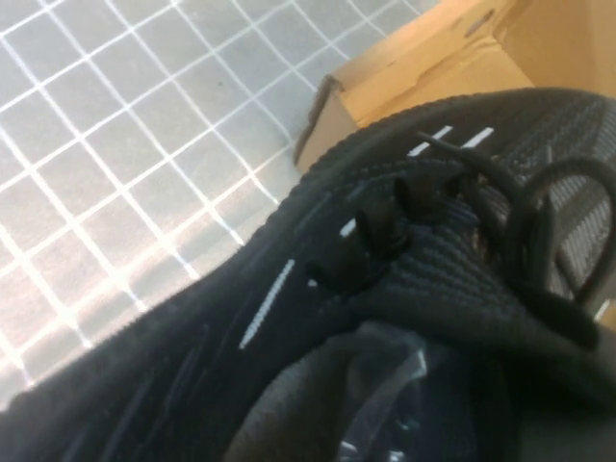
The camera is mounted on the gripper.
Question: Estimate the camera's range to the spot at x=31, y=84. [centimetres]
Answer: I'd estimate 42.3 centimetres.

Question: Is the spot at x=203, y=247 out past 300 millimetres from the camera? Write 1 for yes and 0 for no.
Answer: 1

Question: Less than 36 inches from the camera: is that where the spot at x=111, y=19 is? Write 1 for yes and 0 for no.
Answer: 1

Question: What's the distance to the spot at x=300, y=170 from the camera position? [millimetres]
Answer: Depth: 429 millimetres.

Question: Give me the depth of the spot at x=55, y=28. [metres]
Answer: Roughly 0.437 metres.

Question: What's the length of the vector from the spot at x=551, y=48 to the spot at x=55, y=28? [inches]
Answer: Looks like 14.6 inches.

